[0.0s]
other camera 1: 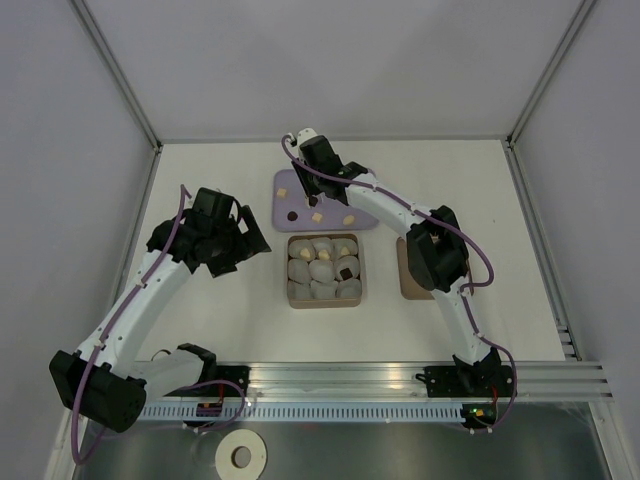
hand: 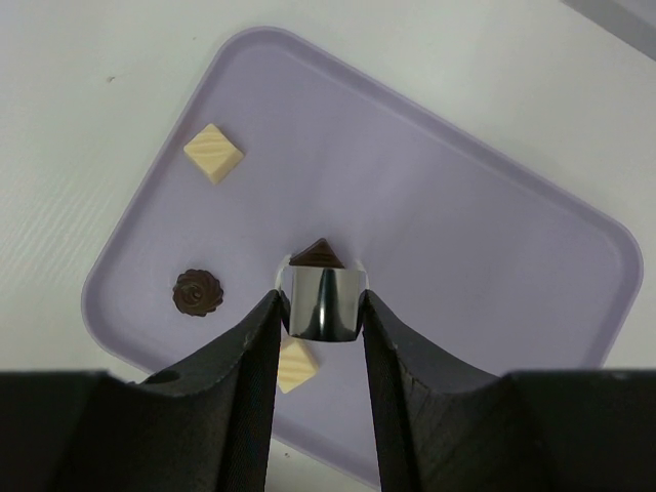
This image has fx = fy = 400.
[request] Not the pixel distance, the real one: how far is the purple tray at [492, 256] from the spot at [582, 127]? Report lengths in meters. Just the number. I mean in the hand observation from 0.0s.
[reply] 0.111
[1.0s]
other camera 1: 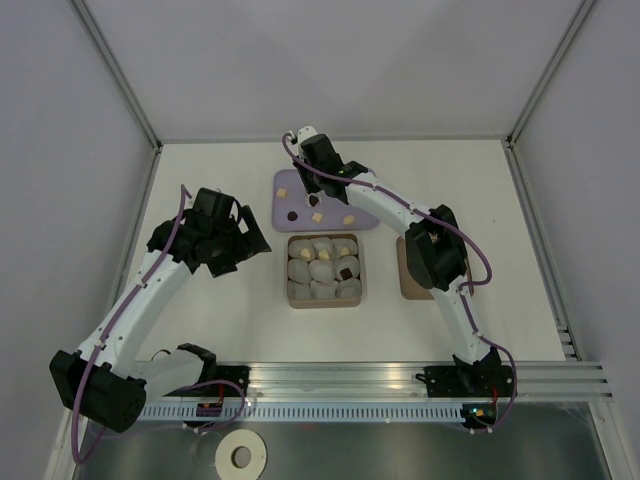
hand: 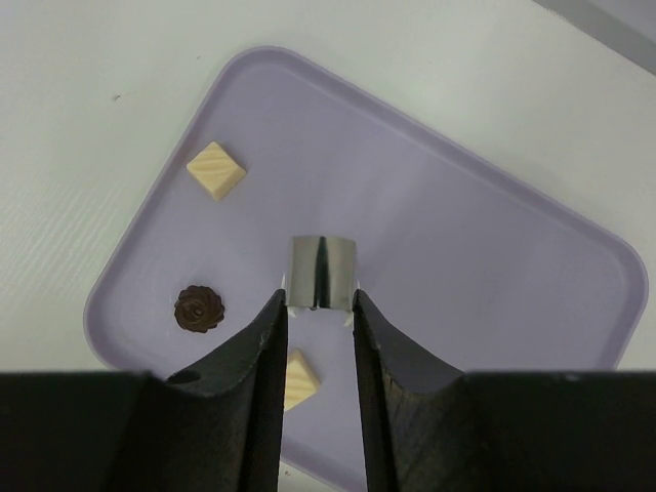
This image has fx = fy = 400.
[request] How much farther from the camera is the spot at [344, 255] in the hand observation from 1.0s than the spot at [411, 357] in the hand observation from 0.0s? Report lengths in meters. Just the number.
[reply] 0.054
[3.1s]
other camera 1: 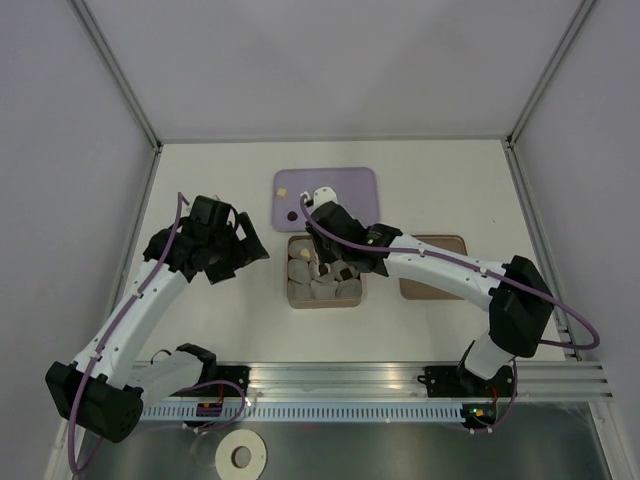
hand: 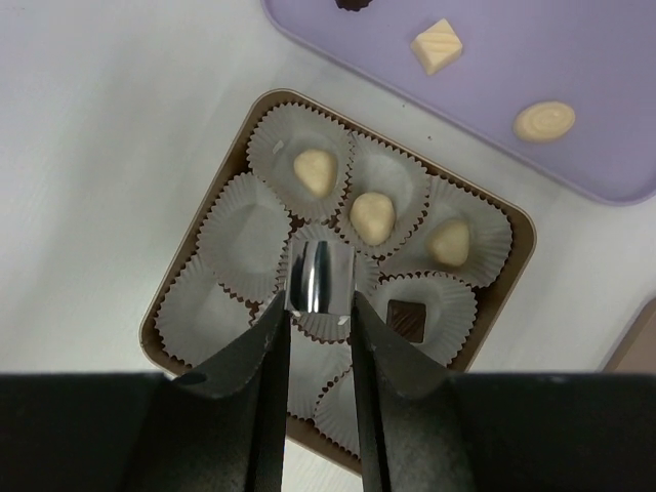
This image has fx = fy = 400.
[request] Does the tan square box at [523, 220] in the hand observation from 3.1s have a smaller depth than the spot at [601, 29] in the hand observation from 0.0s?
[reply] Yes.
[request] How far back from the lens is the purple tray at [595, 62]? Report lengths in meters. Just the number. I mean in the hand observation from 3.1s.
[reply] 0.272
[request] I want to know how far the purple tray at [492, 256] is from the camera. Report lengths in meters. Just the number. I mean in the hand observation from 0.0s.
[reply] 0.262
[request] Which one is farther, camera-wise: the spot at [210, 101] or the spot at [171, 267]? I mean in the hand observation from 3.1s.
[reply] spot at [210, 101]
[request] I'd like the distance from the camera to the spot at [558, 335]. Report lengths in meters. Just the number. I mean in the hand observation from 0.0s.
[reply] 0.264
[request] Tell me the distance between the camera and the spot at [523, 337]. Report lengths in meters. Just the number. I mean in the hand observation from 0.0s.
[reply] 0.262
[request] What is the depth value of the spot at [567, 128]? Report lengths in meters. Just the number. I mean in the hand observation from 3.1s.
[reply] 0.264
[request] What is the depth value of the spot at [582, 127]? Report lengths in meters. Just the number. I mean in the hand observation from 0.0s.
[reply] 0.271
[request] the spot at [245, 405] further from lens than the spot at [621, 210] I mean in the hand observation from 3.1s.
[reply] No.
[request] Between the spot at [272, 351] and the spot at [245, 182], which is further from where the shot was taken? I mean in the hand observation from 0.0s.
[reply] spot at [245, 182]
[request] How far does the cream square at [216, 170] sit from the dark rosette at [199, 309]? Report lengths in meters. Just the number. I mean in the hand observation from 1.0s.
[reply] 0.083
